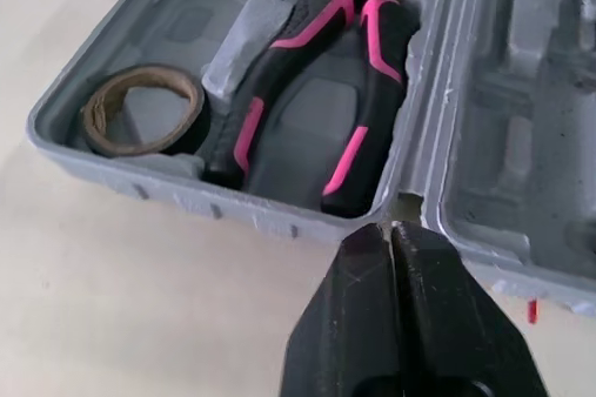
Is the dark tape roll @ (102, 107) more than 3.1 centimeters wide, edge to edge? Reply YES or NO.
YES

